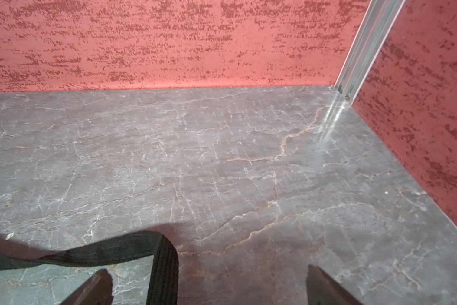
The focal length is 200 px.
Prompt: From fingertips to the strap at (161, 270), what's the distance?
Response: Close to 0.082 m.

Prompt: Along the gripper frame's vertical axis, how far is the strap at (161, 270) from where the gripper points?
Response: It's 0.056 m down.

